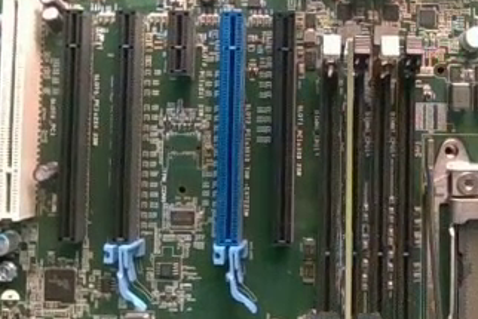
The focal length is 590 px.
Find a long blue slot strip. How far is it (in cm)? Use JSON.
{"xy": [229, 248], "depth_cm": 22.2}
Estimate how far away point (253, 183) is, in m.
0.234
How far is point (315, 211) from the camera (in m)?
0.234
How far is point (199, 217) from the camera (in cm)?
23.3
